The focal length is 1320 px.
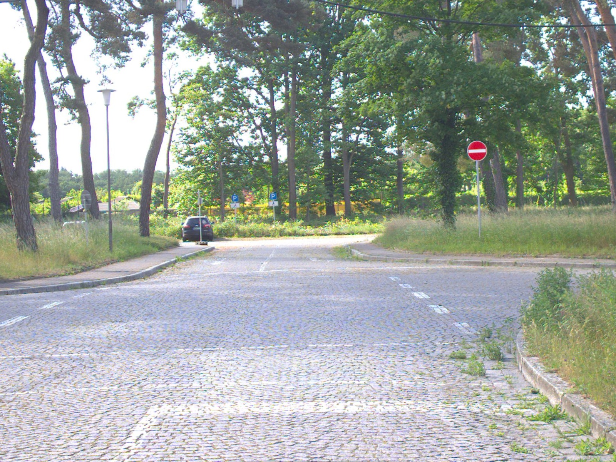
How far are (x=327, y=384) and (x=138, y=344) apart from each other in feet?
14.9

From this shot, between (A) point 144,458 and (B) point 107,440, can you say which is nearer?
(A) point 144,458

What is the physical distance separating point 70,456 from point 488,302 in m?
12.8

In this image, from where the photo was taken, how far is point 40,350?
14987 millimetres

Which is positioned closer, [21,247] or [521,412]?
[521,412]

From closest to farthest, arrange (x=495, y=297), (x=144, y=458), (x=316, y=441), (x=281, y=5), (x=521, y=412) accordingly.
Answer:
(x=144, y=458) < (x=316, y=441) < (x=521, y=412) < (x=495, y=297) < (x=281, y=5)

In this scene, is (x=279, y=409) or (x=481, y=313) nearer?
(x=279, y=409)

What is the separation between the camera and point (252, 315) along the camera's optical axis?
61.5ft

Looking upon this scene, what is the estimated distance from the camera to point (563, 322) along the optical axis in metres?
12.5

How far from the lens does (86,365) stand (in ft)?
43.6

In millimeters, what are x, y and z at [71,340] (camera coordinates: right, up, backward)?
(-2891, -1323, -16104)

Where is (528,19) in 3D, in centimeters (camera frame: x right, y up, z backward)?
(677, 648, -4053)

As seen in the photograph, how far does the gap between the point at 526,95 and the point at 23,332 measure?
91.9ft

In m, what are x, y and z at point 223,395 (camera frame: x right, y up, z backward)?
(-0.70, -1.36, -10.97)

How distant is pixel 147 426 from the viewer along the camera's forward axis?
30.7 ft

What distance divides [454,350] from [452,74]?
29263 mm

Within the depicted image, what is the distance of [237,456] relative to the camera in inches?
318

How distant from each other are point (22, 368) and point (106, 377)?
1.51m

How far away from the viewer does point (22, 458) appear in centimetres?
826

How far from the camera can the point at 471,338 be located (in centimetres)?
1497

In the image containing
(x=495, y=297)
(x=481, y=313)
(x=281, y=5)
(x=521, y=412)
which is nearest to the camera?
(x=521, y=412)

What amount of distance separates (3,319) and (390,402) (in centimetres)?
1038

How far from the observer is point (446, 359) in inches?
518
